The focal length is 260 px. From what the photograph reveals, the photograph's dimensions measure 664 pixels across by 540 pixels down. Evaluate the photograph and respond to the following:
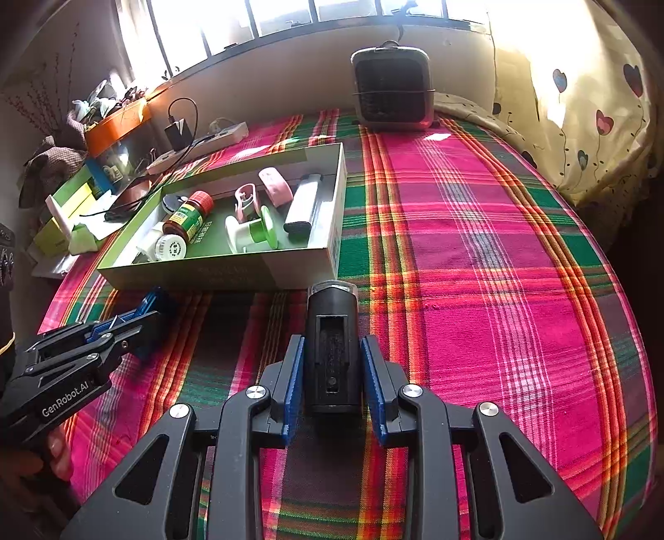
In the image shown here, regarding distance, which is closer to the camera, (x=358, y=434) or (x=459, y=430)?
(x=459, y=430)

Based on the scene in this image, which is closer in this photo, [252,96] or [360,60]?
[360,60]

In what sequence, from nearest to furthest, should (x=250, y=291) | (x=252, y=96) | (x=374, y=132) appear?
(x=250, y=291) < (x=374, y=132) < (x=252, y=96)

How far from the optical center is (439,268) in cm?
15.4

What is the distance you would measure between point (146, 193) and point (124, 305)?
0.28m

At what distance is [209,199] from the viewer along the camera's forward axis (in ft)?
0.77

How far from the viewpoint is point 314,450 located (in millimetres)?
100

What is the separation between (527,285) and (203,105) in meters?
0.74

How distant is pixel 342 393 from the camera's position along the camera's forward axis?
0.324 ft

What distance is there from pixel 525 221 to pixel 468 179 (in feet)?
0.25

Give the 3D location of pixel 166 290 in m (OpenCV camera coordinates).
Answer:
(-0.138, 0.010, 0.183)

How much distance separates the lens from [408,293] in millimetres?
147

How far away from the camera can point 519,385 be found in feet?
0.32

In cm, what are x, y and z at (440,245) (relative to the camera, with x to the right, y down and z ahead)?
(7.7, -2.3, 16.7)

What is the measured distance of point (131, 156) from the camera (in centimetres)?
48.7

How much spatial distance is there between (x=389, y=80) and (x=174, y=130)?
446 mm

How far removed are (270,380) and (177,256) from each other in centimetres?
17.0

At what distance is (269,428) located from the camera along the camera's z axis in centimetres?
6.6

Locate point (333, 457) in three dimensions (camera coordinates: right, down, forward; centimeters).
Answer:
(0.2, 8.2, 9.7)

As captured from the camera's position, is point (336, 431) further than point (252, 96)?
No

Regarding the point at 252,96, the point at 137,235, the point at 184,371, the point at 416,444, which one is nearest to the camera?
the point at 416,444

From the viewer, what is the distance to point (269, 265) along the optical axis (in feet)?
0.47

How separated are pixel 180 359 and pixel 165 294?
0.167 feet
